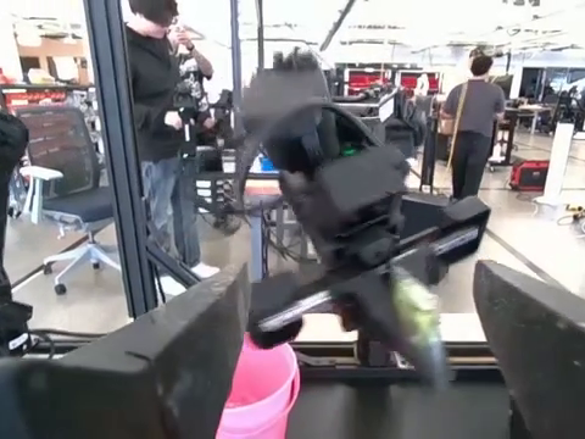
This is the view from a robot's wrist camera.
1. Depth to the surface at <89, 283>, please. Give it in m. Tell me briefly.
In this image, the depth of the surface at <89, 283> is roughly 2.70 meters.
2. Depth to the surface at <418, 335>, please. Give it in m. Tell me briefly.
In this image, the depth of the surface at <418, 335> is roughly 0.23 meters.
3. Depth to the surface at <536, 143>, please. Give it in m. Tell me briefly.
In this image, the depth of the surface at <536, 143> is roughly 5.07 meters.
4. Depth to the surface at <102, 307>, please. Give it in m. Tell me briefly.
In this image, the depth of the surface at <102, 307> is roughly 2.40 meters.
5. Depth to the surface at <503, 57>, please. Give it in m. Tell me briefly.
In this image, the depth of the surface at <503, 57> is roughly 4.52 meters.
